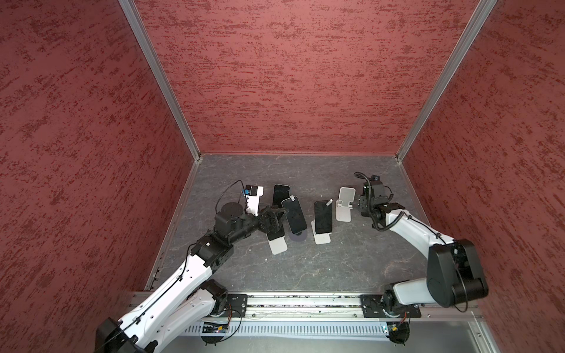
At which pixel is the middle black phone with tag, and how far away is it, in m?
(322, 210), 0.887 m
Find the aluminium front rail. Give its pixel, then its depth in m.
(261, 305), 0.767 m
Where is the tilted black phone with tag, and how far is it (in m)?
(293, 209), 0.852 m
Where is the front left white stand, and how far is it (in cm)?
(277, 245), 89.1 cm
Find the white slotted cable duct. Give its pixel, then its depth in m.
(237, 330), 0.703 m
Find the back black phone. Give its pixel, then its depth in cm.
(280, 192), 94.5 cm
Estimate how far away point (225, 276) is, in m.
0.823
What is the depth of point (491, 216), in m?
0.710
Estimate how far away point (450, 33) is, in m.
0.794
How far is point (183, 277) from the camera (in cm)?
48.1
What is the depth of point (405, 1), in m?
0.709
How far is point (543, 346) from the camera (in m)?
0.566
